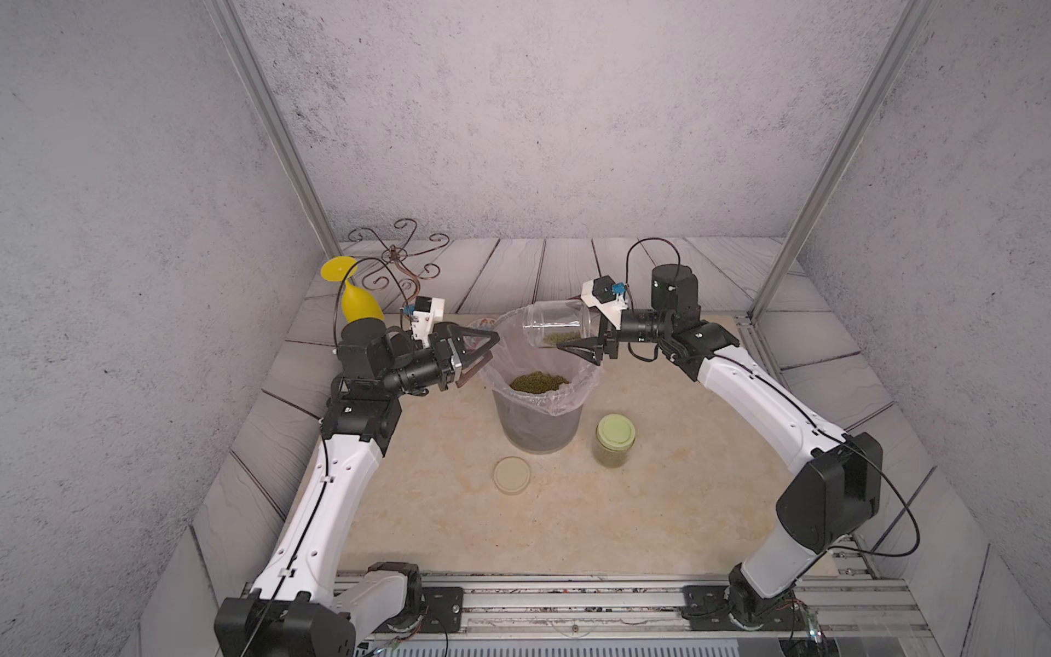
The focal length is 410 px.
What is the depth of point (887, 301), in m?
0.805
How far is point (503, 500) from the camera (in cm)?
88.2
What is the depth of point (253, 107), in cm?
80.6
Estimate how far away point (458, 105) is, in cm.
84.4
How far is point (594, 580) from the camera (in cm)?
79.5
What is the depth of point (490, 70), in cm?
79.9
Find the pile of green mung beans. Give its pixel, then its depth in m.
(538, 382), 0.998 m
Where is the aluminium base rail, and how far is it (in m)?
(838, 604), 0.759 m
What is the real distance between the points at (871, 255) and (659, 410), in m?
0.543
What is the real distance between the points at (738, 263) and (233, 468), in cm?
124.8
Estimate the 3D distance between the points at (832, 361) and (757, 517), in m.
0.410
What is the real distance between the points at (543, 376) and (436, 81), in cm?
65.8
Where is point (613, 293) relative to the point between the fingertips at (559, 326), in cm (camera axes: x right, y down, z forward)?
7.6, -4.4, -10.4
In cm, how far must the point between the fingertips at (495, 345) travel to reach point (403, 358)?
14.3
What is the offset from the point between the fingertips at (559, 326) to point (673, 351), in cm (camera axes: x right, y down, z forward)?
16.1, 4.2, -11.7
